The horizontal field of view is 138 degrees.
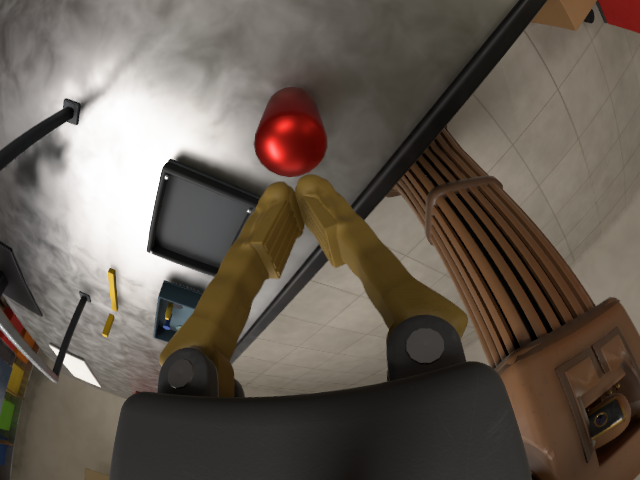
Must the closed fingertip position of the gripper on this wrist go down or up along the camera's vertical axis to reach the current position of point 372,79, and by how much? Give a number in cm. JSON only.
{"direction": "up", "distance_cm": 15.1}

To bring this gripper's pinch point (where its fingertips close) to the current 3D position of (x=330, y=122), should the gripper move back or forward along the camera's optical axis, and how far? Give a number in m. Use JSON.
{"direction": "forward", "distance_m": 0.143}

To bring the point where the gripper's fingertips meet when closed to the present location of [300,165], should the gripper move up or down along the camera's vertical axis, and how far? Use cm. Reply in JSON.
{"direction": "up", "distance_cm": 3.5}

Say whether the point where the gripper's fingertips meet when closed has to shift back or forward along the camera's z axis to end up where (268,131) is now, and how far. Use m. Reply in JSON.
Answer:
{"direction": "forward", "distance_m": 0.040}

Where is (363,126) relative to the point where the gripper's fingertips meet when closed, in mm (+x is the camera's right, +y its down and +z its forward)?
(60, -110, 148)

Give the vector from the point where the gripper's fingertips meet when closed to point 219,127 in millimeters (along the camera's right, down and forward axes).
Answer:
(-103, -107, 132)

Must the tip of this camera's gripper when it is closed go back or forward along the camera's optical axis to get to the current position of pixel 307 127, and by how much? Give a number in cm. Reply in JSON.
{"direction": "forward", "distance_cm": 4.1}

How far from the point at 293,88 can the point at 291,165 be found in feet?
0.35

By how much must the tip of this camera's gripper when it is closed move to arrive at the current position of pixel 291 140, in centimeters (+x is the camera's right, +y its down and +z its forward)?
(-1.0, -4.9, 4.2)

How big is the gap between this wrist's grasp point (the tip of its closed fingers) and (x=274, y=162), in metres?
0.07

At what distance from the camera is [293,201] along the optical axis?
12.1cm

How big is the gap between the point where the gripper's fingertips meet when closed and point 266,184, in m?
0.20

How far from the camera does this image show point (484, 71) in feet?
0.73

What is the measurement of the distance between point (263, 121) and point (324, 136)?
0.150ft

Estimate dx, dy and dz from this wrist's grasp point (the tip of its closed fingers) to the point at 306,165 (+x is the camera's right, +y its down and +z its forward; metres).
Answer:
(0.000, -0.036, 0.060)

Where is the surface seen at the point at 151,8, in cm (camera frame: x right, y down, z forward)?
(-17.2, -23.6, 15.8)

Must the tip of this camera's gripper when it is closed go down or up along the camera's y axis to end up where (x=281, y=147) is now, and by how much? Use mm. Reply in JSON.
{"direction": "up", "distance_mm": 45}

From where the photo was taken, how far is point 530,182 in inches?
59.40

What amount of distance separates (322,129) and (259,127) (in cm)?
4.6

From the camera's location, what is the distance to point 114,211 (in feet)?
1.05
